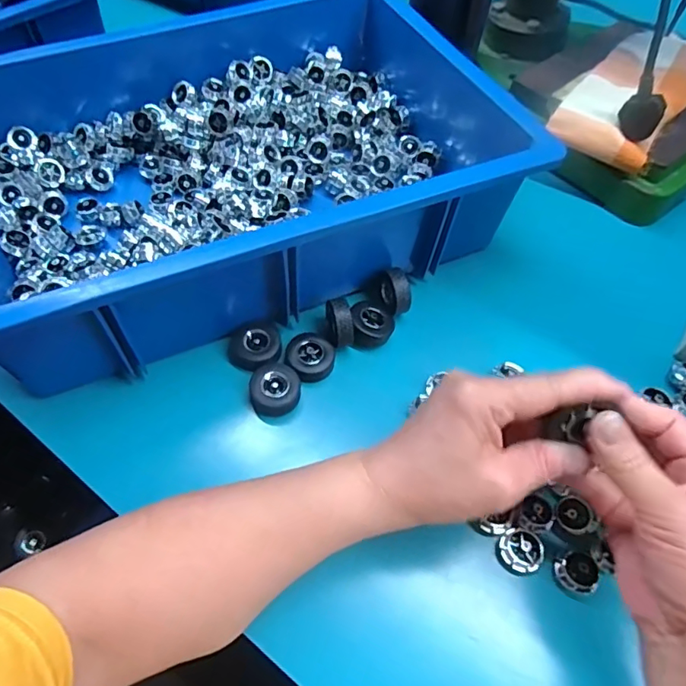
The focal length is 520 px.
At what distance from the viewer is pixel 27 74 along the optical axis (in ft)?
1.558

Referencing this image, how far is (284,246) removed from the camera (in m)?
0.334

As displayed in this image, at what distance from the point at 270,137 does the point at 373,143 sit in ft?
0.349

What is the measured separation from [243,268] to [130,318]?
0.297ft

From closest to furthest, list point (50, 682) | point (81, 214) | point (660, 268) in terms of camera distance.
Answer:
1. point (50, 682)
2. point (81, 214)
3. point (660, 268)

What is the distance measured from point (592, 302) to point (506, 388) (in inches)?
13.78

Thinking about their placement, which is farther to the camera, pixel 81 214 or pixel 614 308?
pixel 614 308

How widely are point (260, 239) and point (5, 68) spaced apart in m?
0.344

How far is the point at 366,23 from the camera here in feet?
1.849

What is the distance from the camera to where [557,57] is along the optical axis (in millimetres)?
597

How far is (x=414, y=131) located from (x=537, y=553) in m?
0.417

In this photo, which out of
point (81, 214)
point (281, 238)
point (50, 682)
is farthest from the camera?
point (81, 214)

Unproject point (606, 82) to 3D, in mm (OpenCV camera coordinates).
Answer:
(252, -251, 519)

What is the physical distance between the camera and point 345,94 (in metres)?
0.547

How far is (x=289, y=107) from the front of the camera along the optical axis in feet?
1.729

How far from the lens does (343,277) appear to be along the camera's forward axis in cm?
43.9

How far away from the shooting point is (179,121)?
488mm

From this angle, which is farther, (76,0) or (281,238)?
(76,0)

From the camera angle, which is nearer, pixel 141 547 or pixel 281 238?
pixel 141 547

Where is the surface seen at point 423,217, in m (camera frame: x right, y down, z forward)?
(0.061, -0.096, 0.401)

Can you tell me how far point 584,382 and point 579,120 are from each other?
12.40 inches

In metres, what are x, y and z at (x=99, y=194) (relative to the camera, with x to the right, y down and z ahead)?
(-0.243, -0.148, 0.492)

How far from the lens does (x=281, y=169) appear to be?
0.498 m
